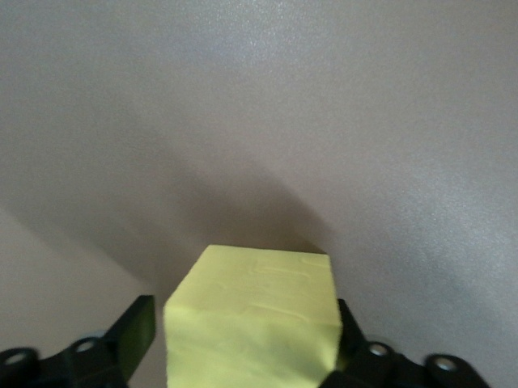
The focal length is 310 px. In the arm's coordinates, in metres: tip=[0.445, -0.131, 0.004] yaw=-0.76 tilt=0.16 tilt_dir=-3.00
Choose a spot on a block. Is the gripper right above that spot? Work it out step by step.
Block: pixel (252, 321)
Spot straight below the gripper: (245, 302)
Error right in the picture ≈ 0.013 m
Error up in the picture ≈ 0.032 m (measured parallel to the ground, though from here the point appears below the landing spot)
Picture right, in the arm's axes = (cos(yaw), sin(yaw)) = (cos(-0.76), sin(-0.76)) = (0.725, -0.689)
Picture up, in the arm's axes = (-sin(yaw), cos(yaw)) = (0.689, 0.725)
Move = error right × picture right + error up × picture up = 0.013 × (0.725, -0.689) + 0.032 × (0.689, 0.725) = (0.031, 0.014) m
Target = tip + move = (0.445, -0.131) + (0.031, 0.014) = (0.476, -0.117) m
Length of the move = √(0.031² + 0.014²) = 0.034 m
Lined up (within 0.02 m)? 0.034 ≥ 0.02, so no
